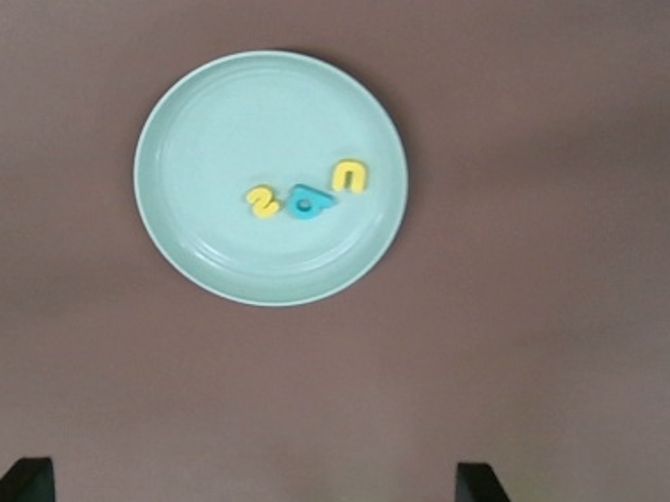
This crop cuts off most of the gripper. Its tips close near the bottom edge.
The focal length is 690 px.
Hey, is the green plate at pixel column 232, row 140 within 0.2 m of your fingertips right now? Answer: No
